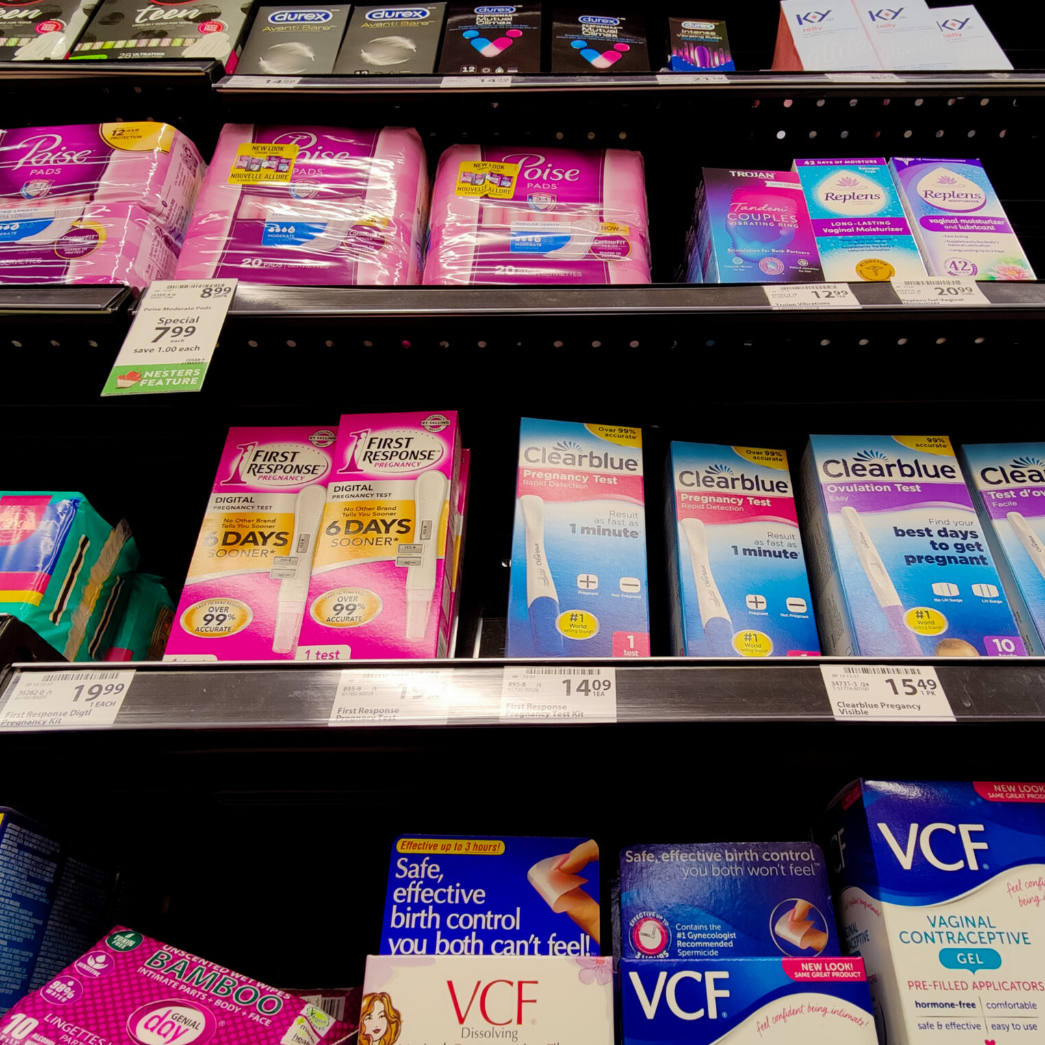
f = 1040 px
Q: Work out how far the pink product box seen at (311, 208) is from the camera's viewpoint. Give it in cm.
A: It's roughly 88.1 cm from the lens.
